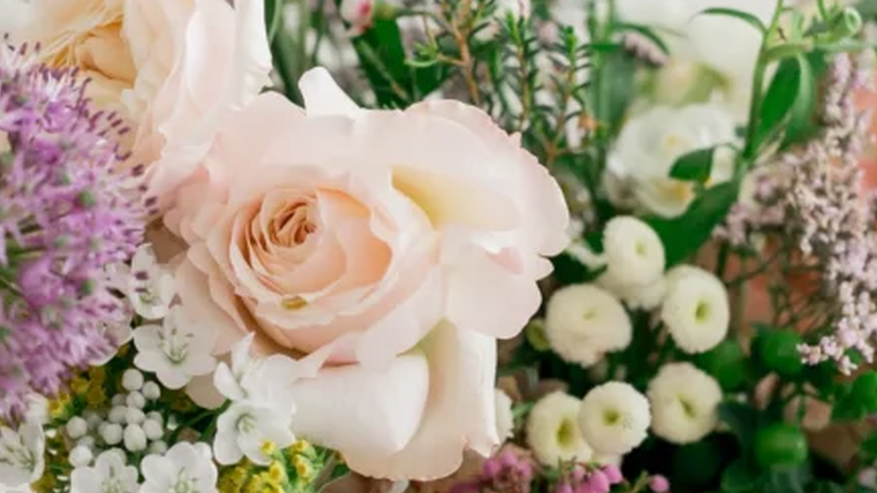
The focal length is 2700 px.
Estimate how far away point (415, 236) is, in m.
0.630
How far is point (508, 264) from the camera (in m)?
0.632
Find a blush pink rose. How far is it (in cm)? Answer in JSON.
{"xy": [370, 266], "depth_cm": 62.9}
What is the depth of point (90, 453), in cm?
64.1
